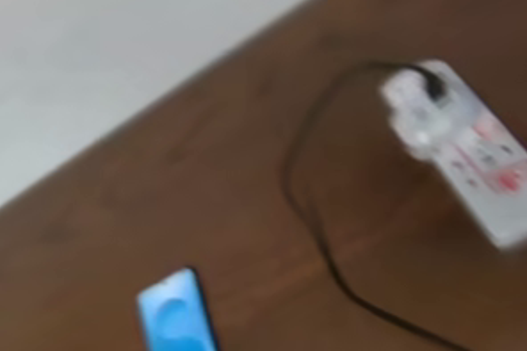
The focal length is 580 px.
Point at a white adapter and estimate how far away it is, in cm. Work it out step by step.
Location: (453, 134)
Opposite edges: (443, 175), (501, 122)
Size in pixels = √((501 - 443)² + (175 - 122)²) = 79 px
Physical size ≈ 6.8 cm
Depth = focal length × physical size / size in pixels = 580 × 6.8 / 79 = 49.9 cm
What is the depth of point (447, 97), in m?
0.502
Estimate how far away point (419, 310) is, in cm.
50.2
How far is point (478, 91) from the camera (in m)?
0.557
